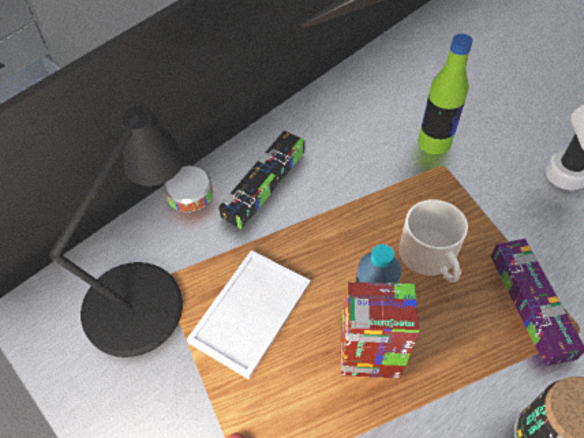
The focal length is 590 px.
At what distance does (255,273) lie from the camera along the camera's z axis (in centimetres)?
97.6

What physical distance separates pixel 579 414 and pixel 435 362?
0.21 meters

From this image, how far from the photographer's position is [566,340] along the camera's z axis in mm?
873

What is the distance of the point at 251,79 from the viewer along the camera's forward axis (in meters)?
1.27

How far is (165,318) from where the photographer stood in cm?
91.3

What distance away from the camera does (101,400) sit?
33.73 inches

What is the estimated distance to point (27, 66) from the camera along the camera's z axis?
247.6cm

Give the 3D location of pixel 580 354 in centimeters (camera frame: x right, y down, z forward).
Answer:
(39.7, 18.9, 87.5)

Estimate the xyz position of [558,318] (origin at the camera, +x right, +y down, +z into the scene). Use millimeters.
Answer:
(375, 142, 892)

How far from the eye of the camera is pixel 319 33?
135.0 centimetres

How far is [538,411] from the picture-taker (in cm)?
75.0

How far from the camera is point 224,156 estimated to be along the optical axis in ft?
3.69

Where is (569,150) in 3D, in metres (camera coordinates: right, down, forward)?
(0.447, -0.111, 1.028)
